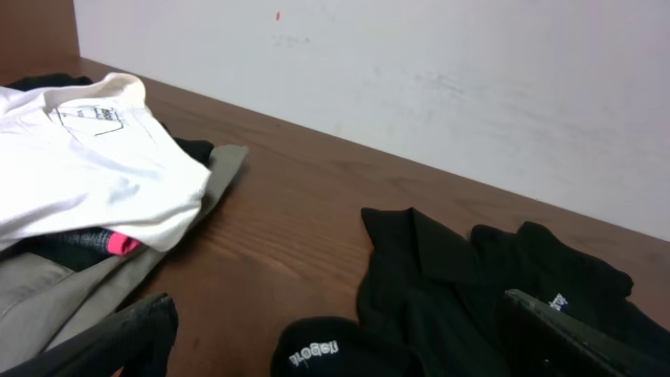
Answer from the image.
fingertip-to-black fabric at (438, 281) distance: 29 cm.
